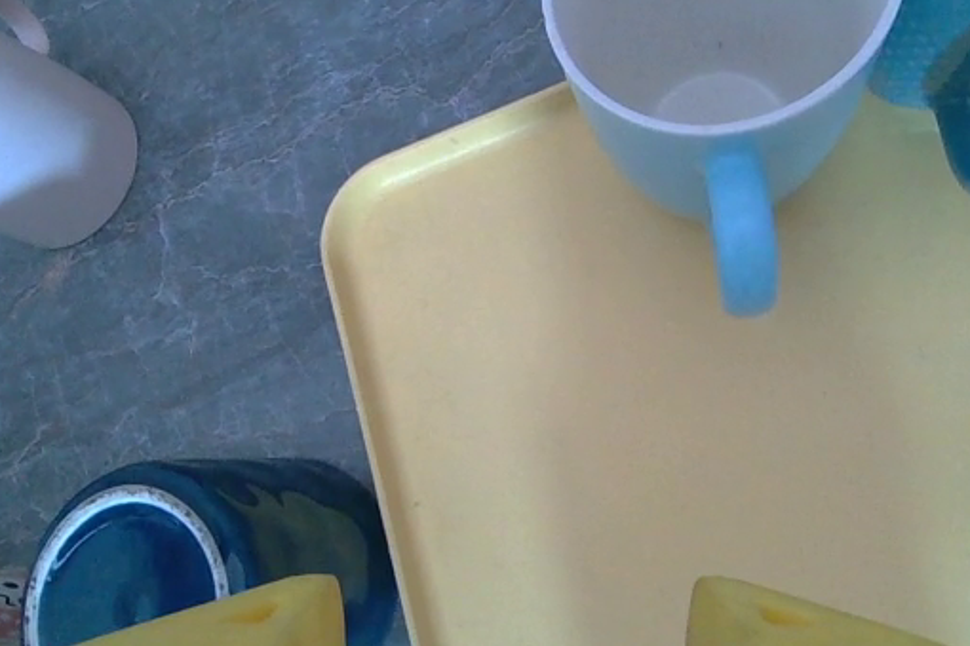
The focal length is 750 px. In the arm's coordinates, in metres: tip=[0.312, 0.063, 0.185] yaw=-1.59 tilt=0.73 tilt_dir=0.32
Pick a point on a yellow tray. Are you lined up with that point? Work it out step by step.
Yellow tray: at (660, 455)
Spot straight below the gripper: (662, 543)
Error right in the picture: about 0.000 m
Error up in the picture: about 0.029 m
Picture right, in the arm's axes = (cos(yaw), sin(yaw)) = (cos(-1.59), sin(-1.59)) = (-0.019, -1.000)
Picture up, in the arm's axes = (-sin(yaw), cos(yaw)) = (1.000, -0.019)
Move = error right * picture right + error up * picture up = 0.000 * (-0.019, -1.000) + 0.029 * (1.000, -0.019) = (0.029, -0.001) m
New position = tip + move = (0.312, 0.063) + (0.029, -0.001) = (0.341, 0.062) m
Distance to move = sqrt(0.029^2 + (-0.001)^2) = 0.029 m
Lined up (within 0.02 m)? 0.029 >= 0.02, so no
